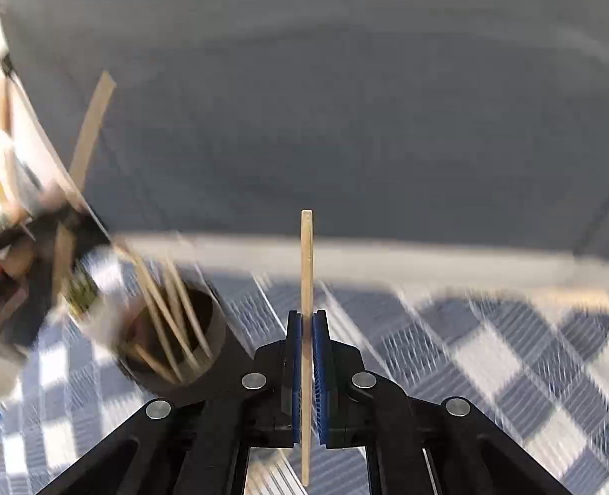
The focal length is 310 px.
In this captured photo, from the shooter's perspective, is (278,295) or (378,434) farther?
(278,295)

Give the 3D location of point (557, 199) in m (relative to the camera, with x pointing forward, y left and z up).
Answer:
(0.299, -0.333, 0.063)

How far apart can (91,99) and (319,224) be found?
406mm

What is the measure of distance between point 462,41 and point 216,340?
1.105 ft

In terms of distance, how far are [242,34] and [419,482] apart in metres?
0.35

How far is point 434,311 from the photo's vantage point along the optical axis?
0.37 metres

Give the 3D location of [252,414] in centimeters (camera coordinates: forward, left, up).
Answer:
(7.2, 1.3, -4.4)

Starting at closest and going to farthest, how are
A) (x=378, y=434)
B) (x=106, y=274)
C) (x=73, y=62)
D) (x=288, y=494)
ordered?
1. (x=378, y=434)
2. (x=288, y=494)
3. (x=73, y=62)
4. (x=106, y=274)

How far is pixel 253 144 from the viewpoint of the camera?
0.36m

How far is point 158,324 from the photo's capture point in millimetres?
249

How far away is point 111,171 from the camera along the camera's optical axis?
1.488 ft

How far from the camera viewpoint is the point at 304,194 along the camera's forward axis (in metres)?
0.40

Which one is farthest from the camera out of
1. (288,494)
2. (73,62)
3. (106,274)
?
(106,274)

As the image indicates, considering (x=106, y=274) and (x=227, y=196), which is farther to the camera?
(x=106, y=274)

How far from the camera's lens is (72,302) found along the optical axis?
35.1 centimetres

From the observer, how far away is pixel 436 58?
234 millimetres

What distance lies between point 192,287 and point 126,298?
0.30 metres

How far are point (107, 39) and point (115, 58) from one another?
0.101 ft

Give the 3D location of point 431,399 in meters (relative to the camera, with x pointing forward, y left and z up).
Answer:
(0.292, -0.142, -0.170)

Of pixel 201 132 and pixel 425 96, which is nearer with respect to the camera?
pixel 425 96

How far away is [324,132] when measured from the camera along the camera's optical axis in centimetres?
32.9

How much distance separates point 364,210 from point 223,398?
0.36 metres

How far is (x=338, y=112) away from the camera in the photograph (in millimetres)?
306
